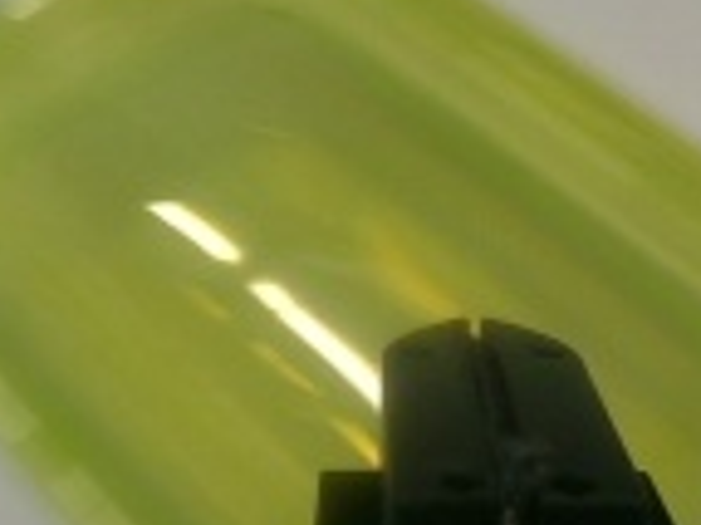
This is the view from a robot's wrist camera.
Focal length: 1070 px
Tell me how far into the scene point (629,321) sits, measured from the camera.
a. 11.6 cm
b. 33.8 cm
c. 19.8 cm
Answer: c
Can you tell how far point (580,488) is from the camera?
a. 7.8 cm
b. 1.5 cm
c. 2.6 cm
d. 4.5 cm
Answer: a
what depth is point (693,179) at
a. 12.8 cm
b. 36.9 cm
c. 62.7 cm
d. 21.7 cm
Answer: d
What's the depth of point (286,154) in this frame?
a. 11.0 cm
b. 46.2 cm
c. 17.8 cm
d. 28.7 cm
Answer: c
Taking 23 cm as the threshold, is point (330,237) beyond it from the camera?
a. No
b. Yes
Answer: a
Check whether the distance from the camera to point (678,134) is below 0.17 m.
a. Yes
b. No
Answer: b
